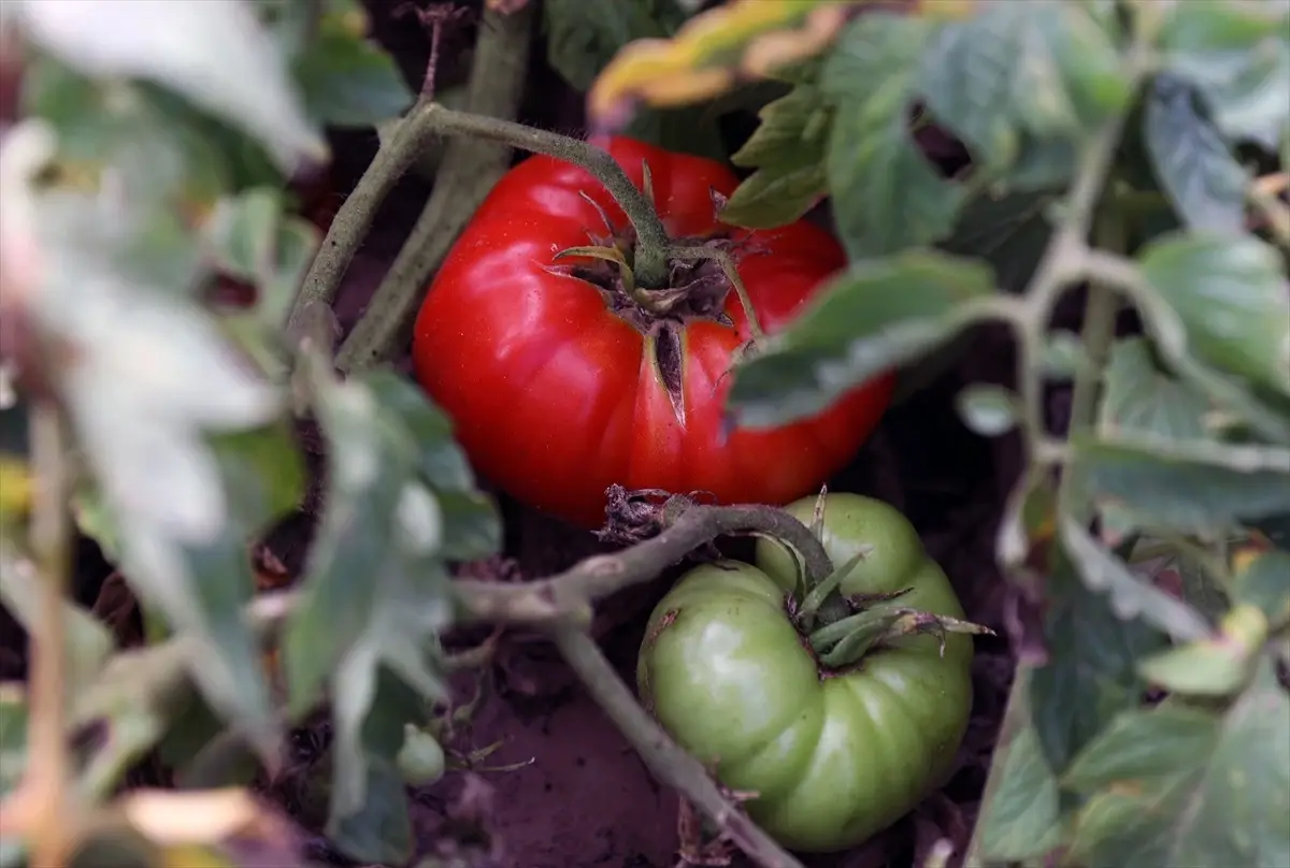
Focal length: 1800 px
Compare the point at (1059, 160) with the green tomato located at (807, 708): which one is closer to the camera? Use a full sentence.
Of the point at (1059, 160) and the green tomato located at (807, 708), nearest the camera position is the point at (1059, 160).
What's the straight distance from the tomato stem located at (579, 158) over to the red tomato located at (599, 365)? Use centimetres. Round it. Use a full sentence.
A string stretched from the tomato stem located at (579, 158) to the red tomato located at (599, 365) would measure 5 centimetres.
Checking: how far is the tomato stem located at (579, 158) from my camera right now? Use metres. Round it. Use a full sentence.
In camera coordinates, the tomato stem located at (579, 158) has a depth of 0.34 metres.
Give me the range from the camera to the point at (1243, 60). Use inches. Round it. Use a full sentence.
Measured from the camera, the point at (1243, 60) is 10 inches away.
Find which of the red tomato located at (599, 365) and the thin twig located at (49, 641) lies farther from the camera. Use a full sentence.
In this photo, of the red tomato located at (599, 365) and the thin twig located at (49, 641), the more distant one is the red tomato.
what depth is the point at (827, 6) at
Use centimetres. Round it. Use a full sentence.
From the lens, the point at (827, 6) is about 27 centimetres away.
